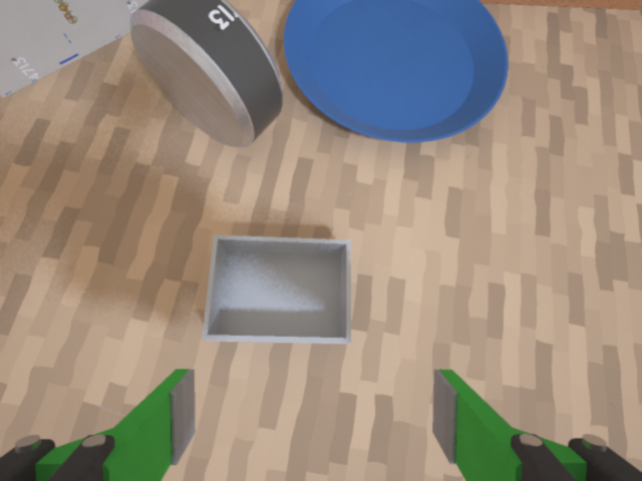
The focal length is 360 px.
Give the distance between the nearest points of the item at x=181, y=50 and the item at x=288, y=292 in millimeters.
56 mm
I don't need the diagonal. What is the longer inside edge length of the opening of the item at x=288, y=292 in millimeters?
70 mm
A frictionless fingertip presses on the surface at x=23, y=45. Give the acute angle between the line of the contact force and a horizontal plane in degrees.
0°
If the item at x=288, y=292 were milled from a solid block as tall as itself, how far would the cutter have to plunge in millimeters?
24 mm
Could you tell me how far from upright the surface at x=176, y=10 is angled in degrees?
86°
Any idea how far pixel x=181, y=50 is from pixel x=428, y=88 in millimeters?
174 mm
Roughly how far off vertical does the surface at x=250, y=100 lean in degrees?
22°
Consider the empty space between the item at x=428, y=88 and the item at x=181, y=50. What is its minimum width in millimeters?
24 mm
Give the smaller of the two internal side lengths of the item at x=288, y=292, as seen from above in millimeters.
50 mm
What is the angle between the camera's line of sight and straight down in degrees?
18°
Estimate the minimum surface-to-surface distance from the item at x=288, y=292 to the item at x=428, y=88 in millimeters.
75 mm
